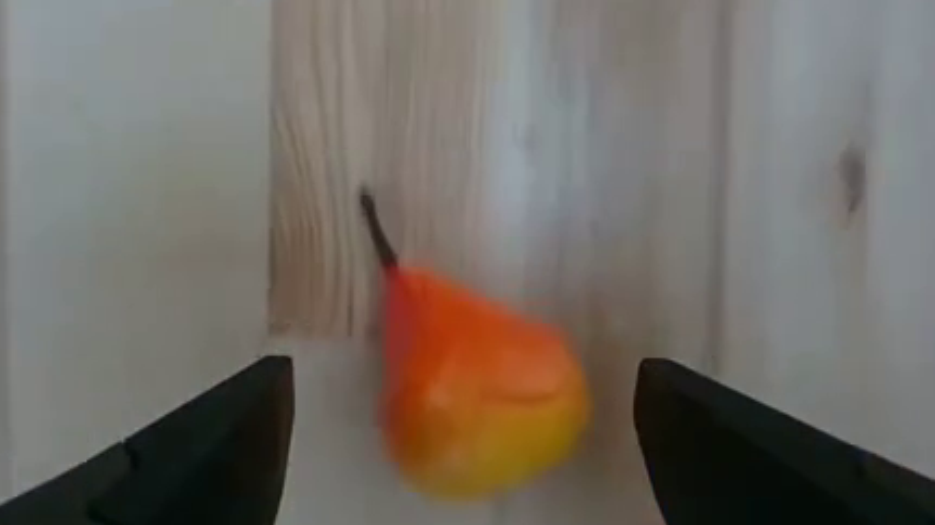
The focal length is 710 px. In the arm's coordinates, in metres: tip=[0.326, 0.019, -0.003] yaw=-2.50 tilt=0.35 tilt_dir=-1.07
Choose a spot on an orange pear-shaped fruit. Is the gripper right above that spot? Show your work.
Orange pear-shaped fruit: pixel (489, 406)
Where the gripper would land: (471, 386)
Error right in the image: about 0.001 m
Error up in the image: about -0.001 m
Image right, in the arm's axes = (cos(yaw), sin(yaw)) = (cos(-2.50), sin(-2.50)) = (-0.801, -0.598)
Image up, in the arm's axes = (-sin(yaw), cos(yaw)) = (0.598, -0.801)
Move = error right * image right + error up * image up = 0.001 * (-0.801, -0.598) + (-0.001) * (0.598, -0.801) = (-0.001, 0.000) m
New position = tip + move = (0.326, 0.019) + (-0.001, 0.000) = (0.325, 0.019) m
Distance to move = sqrt((-0.001)^2 + 0.000^2) = 0.001 m
Lined up (within 0.02 m)? 0.001 < 0.02, so yes
